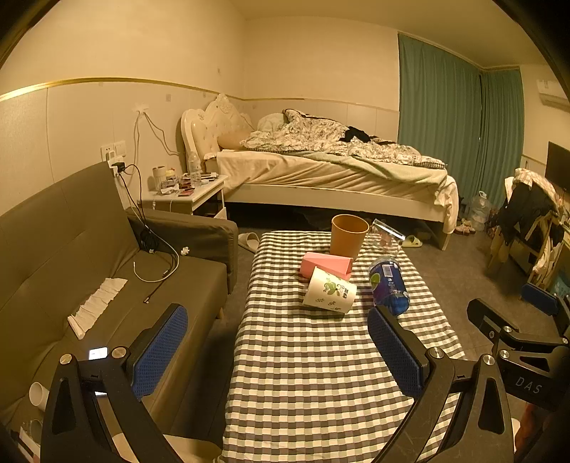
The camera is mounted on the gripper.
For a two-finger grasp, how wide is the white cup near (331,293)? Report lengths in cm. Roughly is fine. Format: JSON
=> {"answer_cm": 6}
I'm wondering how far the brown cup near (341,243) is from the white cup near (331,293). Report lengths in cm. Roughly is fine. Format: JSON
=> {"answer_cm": 17}
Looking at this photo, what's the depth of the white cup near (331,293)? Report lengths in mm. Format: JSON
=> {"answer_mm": 343}
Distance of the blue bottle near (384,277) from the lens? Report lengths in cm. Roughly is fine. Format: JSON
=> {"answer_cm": 36}
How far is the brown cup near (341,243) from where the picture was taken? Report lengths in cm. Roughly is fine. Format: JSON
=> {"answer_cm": 48}
